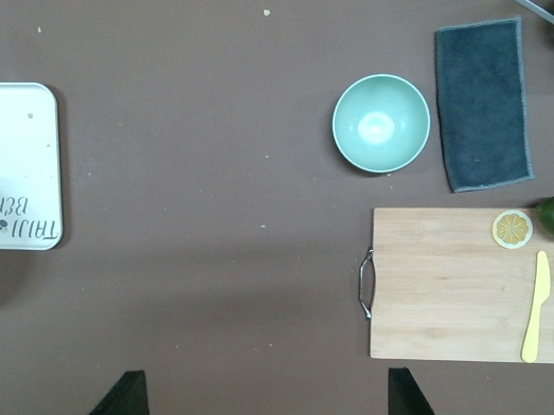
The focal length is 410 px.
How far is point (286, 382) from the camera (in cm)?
67.3
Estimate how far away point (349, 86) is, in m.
0.613
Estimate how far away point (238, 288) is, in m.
0.661
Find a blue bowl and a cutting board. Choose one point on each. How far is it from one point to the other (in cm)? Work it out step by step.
Blue bowl: pixel (381, 113), depth: about 59.8 cm
Cutting board: pixel (452, 292), depth: about 62.5 cm
Offset across the image: about 29.0 cm
Depth offset = 62.5 - 59.8 = 2.7 cm
Total distance = sqrt(offset across the image^2 + depth offset^2) = sqrt(29.0^2 + 2.7^2) = 29.1 cm
